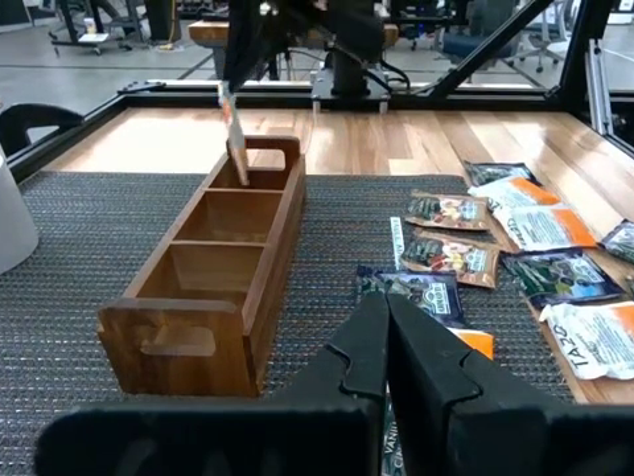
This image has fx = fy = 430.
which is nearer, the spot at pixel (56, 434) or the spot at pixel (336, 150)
spot at pixel (56, 434)
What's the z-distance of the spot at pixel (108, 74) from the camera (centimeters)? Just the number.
303.9
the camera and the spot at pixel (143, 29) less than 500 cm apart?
Yes
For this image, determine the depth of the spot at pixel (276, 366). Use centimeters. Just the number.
26.3
